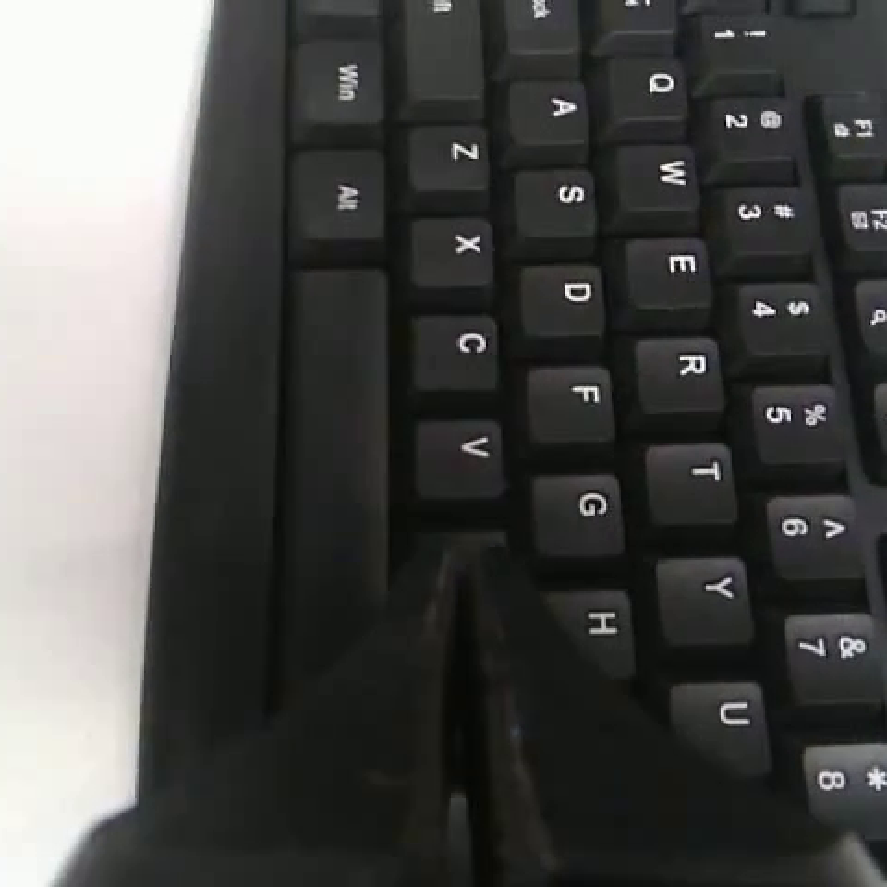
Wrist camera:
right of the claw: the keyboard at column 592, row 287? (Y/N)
Y
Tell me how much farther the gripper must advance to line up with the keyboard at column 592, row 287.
5.5cm
